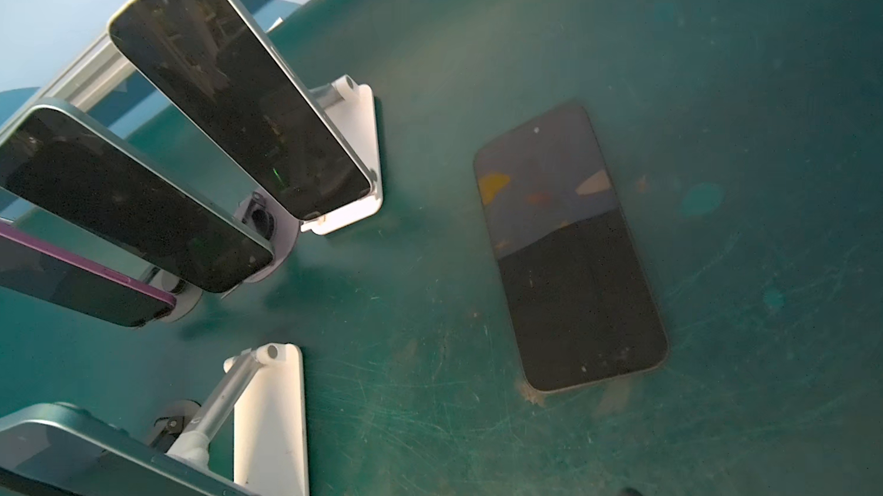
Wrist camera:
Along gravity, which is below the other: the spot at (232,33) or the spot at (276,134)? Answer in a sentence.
Of the spot at (232,33) and the spot at (276,134), the spot at (276,134) is lower.
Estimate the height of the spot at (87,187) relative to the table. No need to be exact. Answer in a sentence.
The spot at (87,187) is 13 centimeters above the table.
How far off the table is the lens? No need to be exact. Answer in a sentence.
The camera is 22 centimeters above the table.
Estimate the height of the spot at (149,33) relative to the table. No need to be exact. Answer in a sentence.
The spot at (149,33) is 14 centimeters above the table.
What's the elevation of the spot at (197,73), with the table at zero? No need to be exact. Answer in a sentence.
Measured up from the table, the spot at (197,73) is at 12 centimeters.
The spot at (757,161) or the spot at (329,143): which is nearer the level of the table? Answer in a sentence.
Of the spot at (757,161) and the spot at (329,143), the spot at (757,161) is lower.
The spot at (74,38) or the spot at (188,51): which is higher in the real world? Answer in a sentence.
Of the spot at (74,38) and the spot at (188,51), the spot at (188,51) is higher.
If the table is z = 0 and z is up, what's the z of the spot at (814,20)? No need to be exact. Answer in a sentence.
The spot at (814,20) is 0 centimeters above the table.
